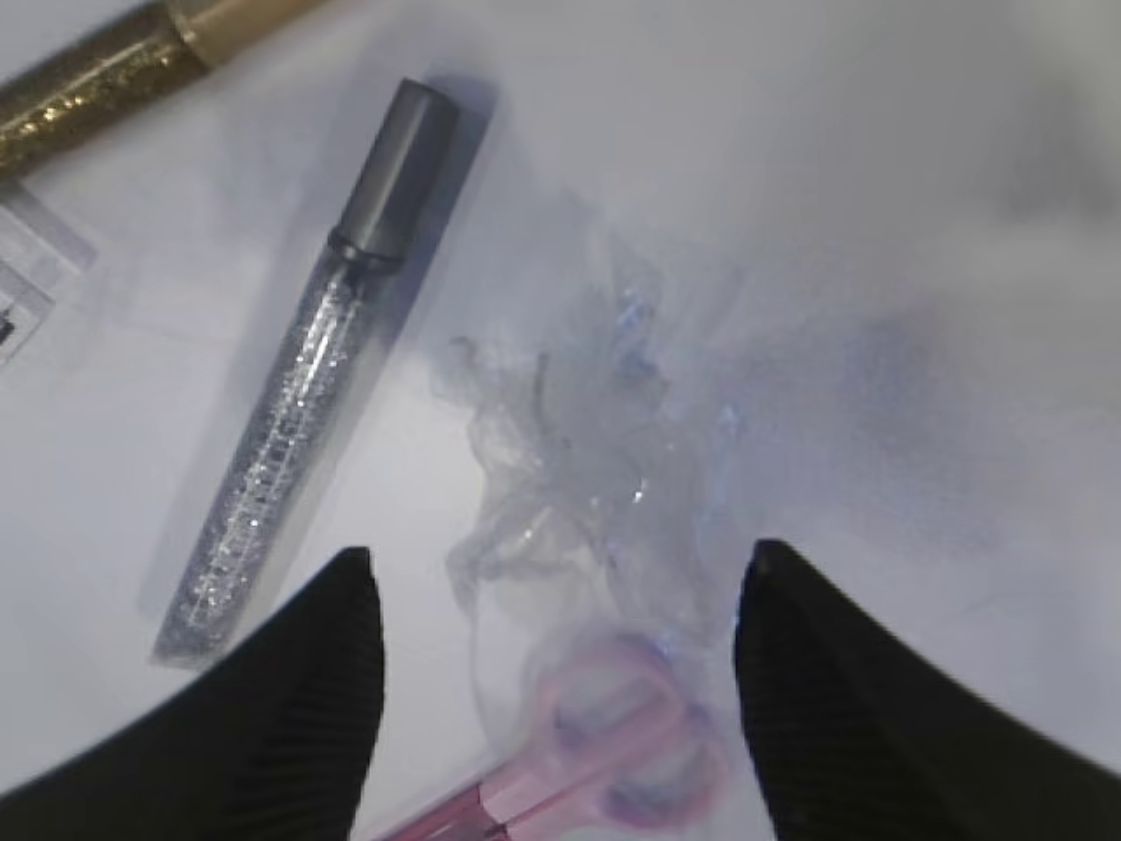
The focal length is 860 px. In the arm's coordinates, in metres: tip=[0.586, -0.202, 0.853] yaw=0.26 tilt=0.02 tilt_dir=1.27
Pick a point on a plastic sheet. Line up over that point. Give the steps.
Plastic sheet: pixel (587, 454)
Going straight down, the gripper lands at: (547, 396)
Offset right in the image ≈ 0.009 m
Offset up in the image ≈ -0.013 m
Image right, in the arm's axes = (cos(yaw), sin(yaw)) = (cos(0.26), sin(0.26)) = (0.966, 0.257)
Image up, in the arm's axes = (-sin(yaw), cos(yaw)) = (-0.257, 0.966)
Move = offset right × image right + offset up × image up = 0.009 × (0.966, 0.257) + (-0.013) × (-0.257, 0.966) = (0.012, -0.010) m
Goal = tip + move = (0.586, -0.202) + (0.012, -0.010) = (0.598, -0.212) m
Length of the move = √(0.012² + (-0.010)²) = 0.016 m
Lined up to begin with (within 0.02 m)? 0.016 < 0.02, so yes
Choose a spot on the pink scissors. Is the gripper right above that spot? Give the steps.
Pink scissors: pixel (612, 763)
Going straight down, the gripper lands at: (547, 396)
Offset right in the image ≈ 0.015 m
Offset up in the image ≈ -0.087 m
Image right, in the arm's axes = (cos(yaw), sin(yaw)) = (cos(0.26), sin(0.26)) = (0.966, 0.257)
Image up, in the arm's axes = (-sin(yaw), cos(yaw)) = (-0.257, 0.966)
Move = offset right × image right + offset up × image up = 0.015 × (0.966, 0.257) + (-0.087) × (-0.257, 0.966) = (0.037, -0.080) m
Goal = tip + move = (0.586, -0.202) + (0.037, -0.080) = (0.623, -0.282) m
Length of the move = √(0.037² + (-0.080)²) = 0.088 m
Lined up (within 0.02 m)? 0.088 ≥ 0.02, so no
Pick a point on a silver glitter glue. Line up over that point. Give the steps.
Silver glitter glue: pixel (307, 393)
Going straight down, the gripper lands at: (547, 396)
Offset right in the image ≈ -0.045 m
Offset up in the image ≈ 0.005 m
Image right, in the arm's axes = (cos(yaw), sin(yaw)) = (cos(0.26), sin(0.26)) = (0.966, 0.257)
Image up, in the arm's axes = (-sin(yaw), cos(yaw)) = (-0.257, 0.966)
Move = offset right × image right + offset up × image up = -0.045 × (0.966, 0.257) + 0.005 × (-0.257, 0.966) = (-0.045, -0.007) m
Goal = tip + move = (0.586, -0.202) + (-0.045, -0.007) = (0.541, -0.209) m
Length of the move = √((-0.045)² + (-0.007)²) = 0.046 m
Lined up to begin with (within 0.02 m)? 0.046 ≥ 0.02, so no
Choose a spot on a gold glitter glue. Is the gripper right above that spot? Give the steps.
Gold glitter glue: pixel (123, 62)
Going straight down, the gripper lands at: (547, 396)
Offset right in the image ≈ -0.071 m
Offset up in the image ≈ 0.063 m
Image right, in the arm's axes = (cos(yaw), sin(yaw)) = (cos(0.26), sin(0.26)) = (0.966, 0.257)
Image up, in the arm's axes = (-sin(yaw), cos(yaw)) = (-0.257, 0.966)
Move = offset right × image right + offset up × image up = -0.071 × (0.966, 0.257) + 0.063 × (-0.257, 0.966) = (-0.085, 0.043) m
Goal = tip + move = (0.586, -0.202) + (-0.085, 0.043) = (0.501, -0.159) m
Length of the move = √((-0.085)² + 0.043²) = 0.095 m
Lined up (within 0.02 m)? 0.095 ≥ 0.02, so no
